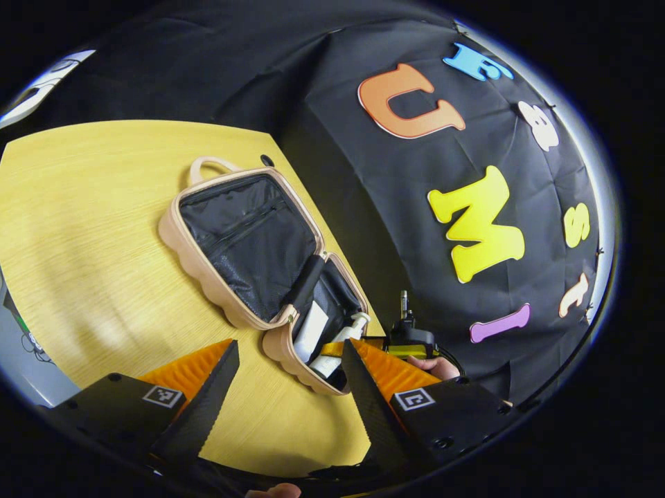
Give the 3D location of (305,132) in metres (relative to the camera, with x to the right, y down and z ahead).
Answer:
(-0.068, -0.400, 0.572)

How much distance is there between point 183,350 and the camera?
0.568 feet

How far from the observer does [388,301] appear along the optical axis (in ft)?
2.412

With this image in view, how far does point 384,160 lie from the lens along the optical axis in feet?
1.842

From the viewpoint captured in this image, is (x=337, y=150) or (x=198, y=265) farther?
(x=337, y=150)

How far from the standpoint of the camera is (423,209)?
58.9cm

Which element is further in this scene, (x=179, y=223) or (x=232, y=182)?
(x=232, y=182)

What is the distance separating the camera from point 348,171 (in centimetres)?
59.6

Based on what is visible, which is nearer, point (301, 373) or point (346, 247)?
point (301, 373)

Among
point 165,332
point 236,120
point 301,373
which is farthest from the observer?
point 236,120

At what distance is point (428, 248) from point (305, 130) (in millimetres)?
546

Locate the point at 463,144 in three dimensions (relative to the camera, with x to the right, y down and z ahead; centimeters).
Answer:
(39.7, -34.0, 48.7)

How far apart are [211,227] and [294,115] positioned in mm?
545

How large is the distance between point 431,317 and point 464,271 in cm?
22.5

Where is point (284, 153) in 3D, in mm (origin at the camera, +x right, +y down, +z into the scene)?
(-141, -341, 617)

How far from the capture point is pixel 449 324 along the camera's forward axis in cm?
70.4

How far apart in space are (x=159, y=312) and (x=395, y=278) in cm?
65.1

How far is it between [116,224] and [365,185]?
1.920 ft

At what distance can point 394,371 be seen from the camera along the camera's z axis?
96 millimetres

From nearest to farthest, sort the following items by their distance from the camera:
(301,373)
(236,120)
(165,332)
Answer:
1. (165,332)
2. (301,373)
3. (236,120)

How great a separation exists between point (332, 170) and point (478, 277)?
24.01 inches

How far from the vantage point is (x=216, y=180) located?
0.793ft

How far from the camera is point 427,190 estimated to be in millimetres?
566
